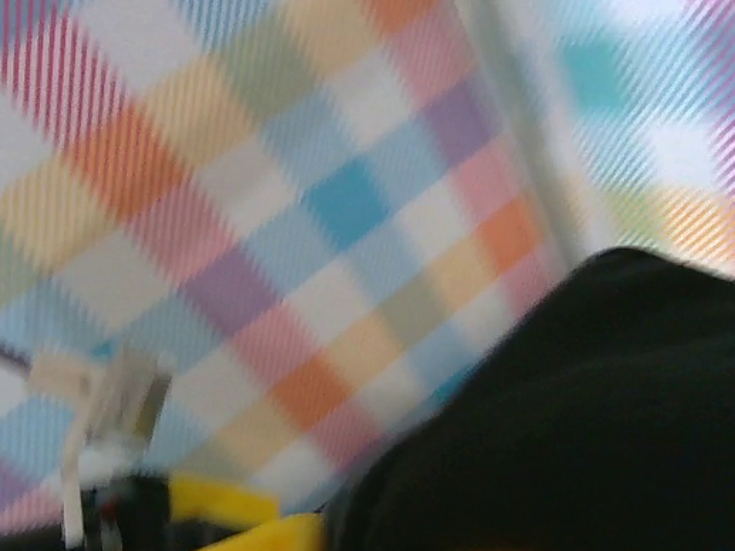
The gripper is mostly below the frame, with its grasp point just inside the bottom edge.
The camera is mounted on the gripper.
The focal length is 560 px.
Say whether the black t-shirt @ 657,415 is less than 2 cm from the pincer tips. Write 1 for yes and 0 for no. 0
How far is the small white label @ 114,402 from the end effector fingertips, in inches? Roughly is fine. 6
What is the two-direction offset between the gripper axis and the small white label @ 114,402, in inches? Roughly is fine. left by 4, down by 2
